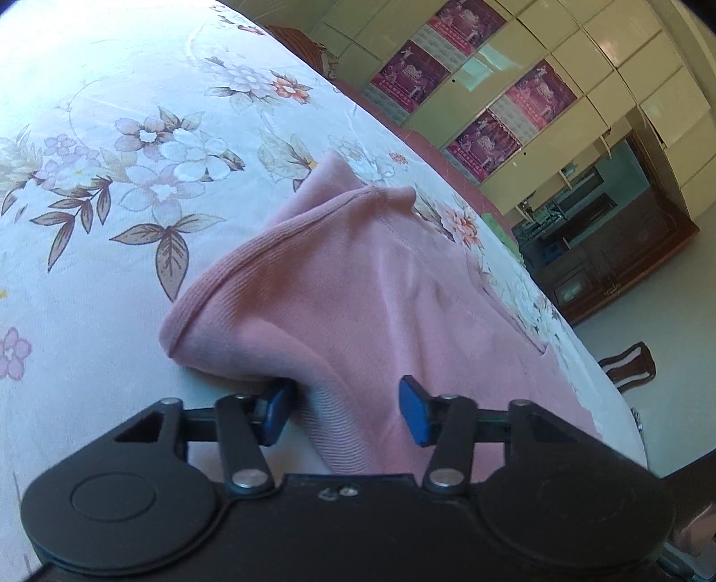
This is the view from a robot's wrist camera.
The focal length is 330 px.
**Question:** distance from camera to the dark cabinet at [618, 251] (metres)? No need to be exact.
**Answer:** Its depth is about 2.50 meters.

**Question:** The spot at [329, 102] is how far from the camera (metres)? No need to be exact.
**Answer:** 0.39 meters, roughly.

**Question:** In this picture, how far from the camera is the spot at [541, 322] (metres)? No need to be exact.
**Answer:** The camera is 0.47 meters from the spot at [541, 322].

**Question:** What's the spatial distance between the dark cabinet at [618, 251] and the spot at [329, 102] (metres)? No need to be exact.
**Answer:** Estimated: 3.43 meters.

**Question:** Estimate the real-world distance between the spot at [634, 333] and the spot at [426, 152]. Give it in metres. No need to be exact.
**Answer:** Looks like 2.32 meters.

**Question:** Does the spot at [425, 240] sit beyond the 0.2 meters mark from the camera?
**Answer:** yes

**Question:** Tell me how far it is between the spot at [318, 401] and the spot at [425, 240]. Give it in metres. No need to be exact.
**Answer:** I get 0.21 meters.

